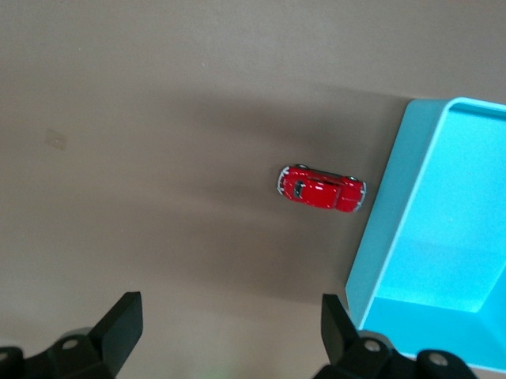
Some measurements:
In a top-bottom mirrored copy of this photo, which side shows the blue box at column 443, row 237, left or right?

right

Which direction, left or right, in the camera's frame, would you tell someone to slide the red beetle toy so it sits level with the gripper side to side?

left

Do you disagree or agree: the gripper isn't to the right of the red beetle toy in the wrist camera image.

agree

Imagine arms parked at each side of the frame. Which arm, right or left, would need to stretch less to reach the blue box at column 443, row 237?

right

